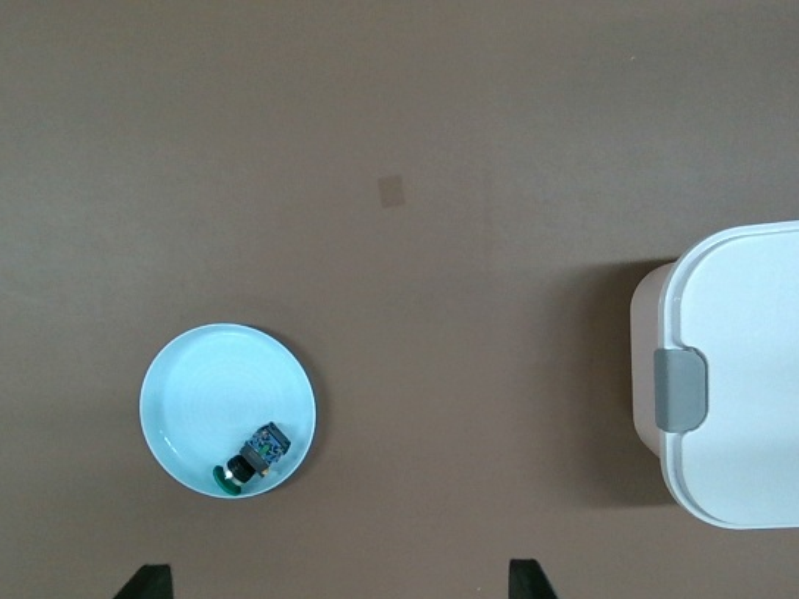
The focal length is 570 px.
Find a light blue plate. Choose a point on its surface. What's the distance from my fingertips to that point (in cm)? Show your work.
Where the fingertips would meet: pixel (344, 573), depth ≈ 16.4 cm
Light blue plate: pixel (223, 380), depth ≈ 60.1 cm
Forward = object depth - fingertip depth = 60.1 - 16.4 = 43.7 cm
Right of the fingertips ≈ -15.5 cm
Down from the fingertips ≈ -3.9 cm
Distance = √(forward² + right² + down²) = √(43.7² + (-15.5)² + (-3.9)²) = 46.5 cm
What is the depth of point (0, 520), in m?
0.636
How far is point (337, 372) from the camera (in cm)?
59.8
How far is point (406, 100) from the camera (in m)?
0.562
